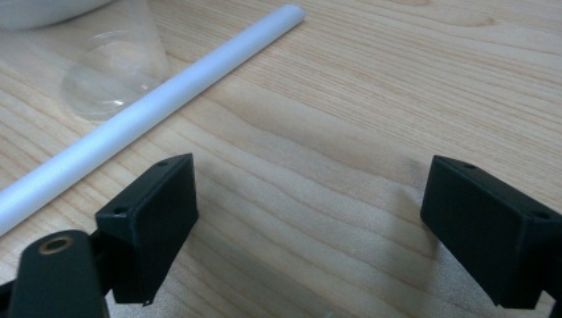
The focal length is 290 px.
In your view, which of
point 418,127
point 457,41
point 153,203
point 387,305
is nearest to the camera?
point 153,203

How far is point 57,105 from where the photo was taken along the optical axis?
0.125 m

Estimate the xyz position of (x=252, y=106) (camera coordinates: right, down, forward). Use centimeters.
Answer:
(-1.2, -2.2, 12.4)

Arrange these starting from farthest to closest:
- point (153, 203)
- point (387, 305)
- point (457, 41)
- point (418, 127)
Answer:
point (457, 41), point (418, 127), point (387, 305), point (153, 203)

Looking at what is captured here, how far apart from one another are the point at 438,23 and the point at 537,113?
0.210ft

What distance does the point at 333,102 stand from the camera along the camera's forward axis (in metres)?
0.125

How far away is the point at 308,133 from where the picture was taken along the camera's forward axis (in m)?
0.118

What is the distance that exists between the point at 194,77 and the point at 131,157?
0.041 m

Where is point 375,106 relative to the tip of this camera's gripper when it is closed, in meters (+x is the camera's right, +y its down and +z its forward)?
(0.032, -0.029, 0.011)

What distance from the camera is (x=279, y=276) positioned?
0.303 ft

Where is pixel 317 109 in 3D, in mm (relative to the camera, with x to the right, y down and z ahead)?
(16, -21, 123)

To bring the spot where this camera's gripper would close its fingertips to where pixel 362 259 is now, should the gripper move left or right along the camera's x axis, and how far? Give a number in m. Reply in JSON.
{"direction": "right", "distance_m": 0.018}

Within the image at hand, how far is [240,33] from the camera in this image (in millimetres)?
134

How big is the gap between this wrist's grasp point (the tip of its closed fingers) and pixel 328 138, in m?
0.018

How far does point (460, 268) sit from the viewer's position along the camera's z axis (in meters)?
0.093

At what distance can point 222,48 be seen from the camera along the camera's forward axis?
0.425ft

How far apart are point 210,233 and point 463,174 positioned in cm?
7.8

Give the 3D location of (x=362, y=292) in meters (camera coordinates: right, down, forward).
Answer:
(0.026, 0.042, 0.090)

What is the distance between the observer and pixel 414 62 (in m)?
0.136

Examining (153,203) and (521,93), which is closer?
(153,203)

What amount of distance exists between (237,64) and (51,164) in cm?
8.3

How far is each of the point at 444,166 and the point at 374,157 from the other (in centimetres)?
3.5

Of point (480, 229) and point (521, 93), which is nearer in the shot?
point (480, 229)

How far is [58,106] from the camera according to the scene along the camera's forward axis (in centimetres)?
12.5

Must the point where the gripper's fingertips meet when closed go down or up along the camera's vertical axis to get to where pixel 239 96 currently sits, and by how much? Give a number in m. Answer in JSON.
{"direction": "up", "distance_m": 0.034}

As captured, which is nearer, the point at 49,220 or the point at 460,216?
the point at 460,216
